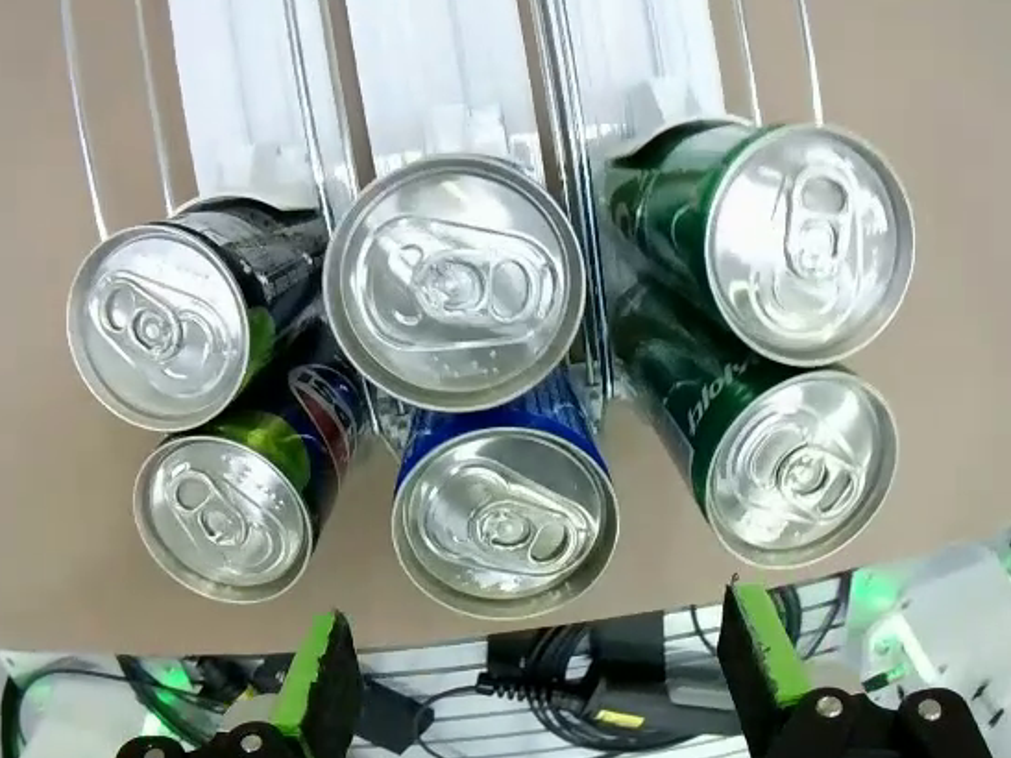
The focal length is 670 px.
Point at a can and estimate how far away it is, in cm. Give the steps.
Location: (455, 261)
Opposite edges: (338, 339), (572, 229)
Span in pixels = √((572 − 338)² + (339 − 229)²) = 259 px
True span ≈ 5.1 cm
Distance = focal length × true span ÷ span in pixels = 670 × 5.1 ÷ 259 = 13.2 cm
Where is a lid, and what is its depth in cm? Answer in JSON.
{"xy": [224, 525], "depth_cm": 16.7}
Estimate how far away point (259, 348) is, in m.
0.156
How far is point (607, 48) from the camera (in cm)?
22.7
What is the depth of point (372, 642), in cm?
33.7
